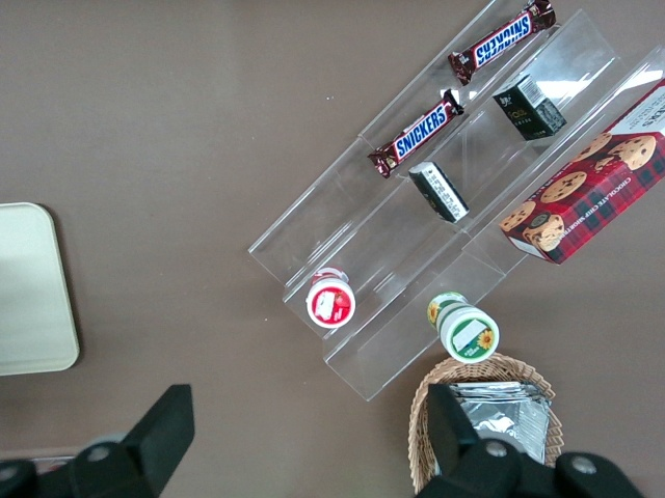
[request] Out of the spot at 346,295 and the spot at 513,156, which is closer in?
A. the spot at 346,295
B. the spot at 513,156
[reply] A
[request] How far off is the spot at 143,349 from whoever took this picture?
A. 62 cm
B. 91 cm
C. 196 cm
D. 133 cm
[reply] A
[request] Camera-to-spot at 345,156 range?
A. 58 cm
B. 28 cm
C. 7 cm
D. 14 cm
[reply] A
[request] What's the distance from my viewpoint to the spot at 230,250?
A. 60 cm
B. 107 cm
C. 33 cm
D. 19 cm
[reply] A
